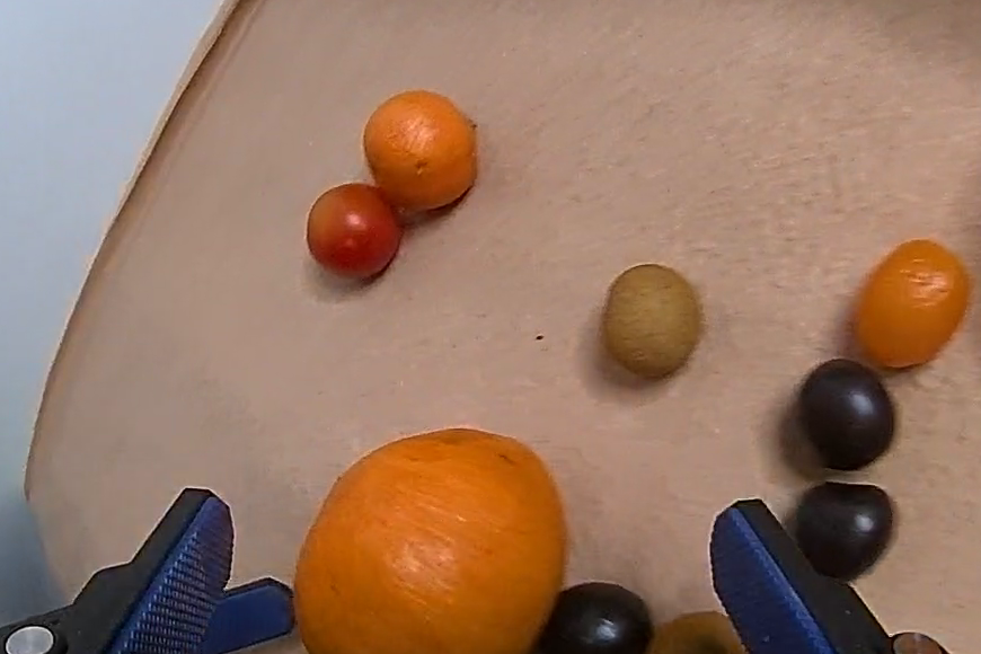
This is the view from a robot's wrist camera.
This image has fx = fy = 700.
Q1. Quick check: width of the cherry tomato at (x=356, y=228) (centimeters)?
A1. Approximately 2.9 centimeters.

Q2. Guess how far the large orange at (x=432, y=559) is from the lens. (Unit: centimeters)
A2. Close to 12.9 centimeters.

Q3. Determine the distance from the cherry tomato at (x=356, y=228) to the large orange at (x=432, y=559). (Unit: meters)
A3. Just about 0.112 meters.

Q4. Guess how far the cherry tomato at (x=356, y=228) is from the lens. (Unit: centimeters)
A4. 20.9 centimeters or so.

